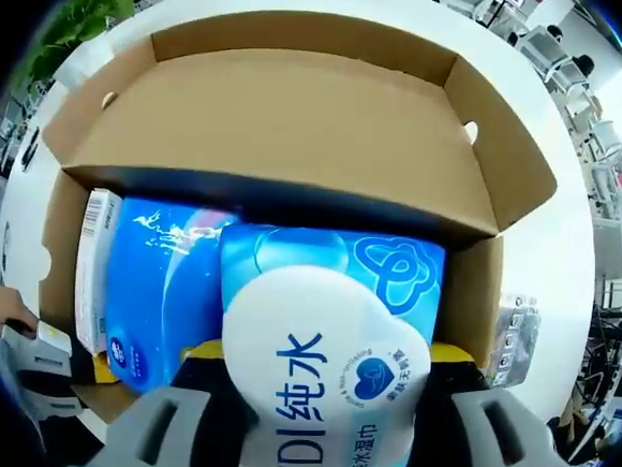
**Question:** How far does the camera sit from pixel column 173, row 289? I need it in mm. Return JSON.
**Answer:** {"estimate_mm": 103}

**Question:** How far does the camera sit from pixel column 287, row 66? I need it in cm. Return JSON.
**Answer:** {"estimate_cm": 12.4}

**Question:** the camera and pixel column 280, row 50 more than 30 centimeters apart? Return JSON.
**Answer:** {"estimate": false}

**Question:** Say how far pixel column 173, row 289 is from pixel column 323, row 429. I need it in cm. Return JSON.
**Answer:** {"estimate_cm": 9.9}

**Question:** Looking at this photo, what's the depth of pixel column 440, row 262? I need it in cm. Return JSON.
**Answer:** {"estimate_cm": 8.1}

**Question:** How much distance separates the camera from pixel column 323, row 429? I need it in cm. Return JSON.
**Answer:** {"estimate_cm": 6.0}

